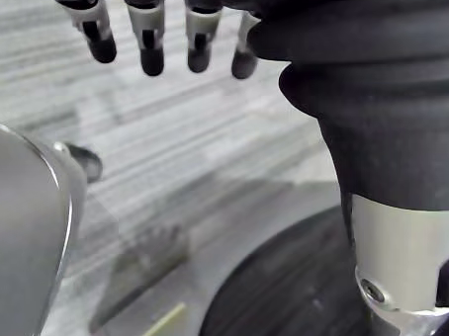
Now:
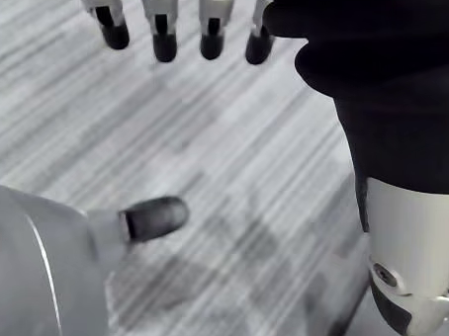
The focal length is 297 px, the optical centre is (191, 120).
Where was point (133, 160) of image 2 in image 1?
[4, 70]
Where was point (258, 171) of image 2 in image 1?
[129, 134]
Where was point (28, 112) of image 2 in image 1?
out of view
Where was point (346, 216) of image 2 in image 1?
[190, 205]
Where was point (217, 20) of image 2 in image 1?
on the gripper
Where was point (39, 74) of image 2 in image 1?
out of view
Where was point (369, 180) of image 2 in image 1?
on the gripper
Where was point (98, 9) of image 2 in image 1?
on the gripper
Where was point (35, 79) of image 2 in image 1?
out of view
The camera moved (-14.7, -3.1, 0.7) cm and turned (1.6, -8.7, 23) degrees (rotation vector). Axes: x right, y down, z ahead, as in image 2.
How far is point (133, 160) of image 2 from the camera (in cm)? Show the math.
Match in image 1: (4, 70)
Lens distortion: small
Corrected for the turn = (4, 70) rotated by (-1.6, 8.7, -23) degrees = (59, 144)
Shift in x = 59 - 133 = -74 px
Pixels from centre = 59 - 191 = -132 px
Depth = (focal length * move right - pixels from centre * move ahead) / shift = (297 * (-14.7) - (-132) * 0.7) / (-74) = (-4365.9 - (-92.4)) / (-74) = -4273.5 / (-74) = 57.8 cm
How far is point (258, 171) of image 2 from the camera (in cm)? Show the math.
Match in image 1: (129, 134)
Lens distortion: small
Corrected for the turn = (129, 134) rotated by (-1.6, 8.7, -23) degrees = (185, 156)
Shift in x = 185 - 258 = -73 px
Pixels from centre = 185 - 191 = -6 px
Depth = (focal length * move right - pixels from centre * move ahead) / shift = (297 * (-14.7) - (-6) * 0.7) / (-73) = (-4365.9 - (-4.2)) / (-73) = -4361.7 / (-73) = 59.7 cm
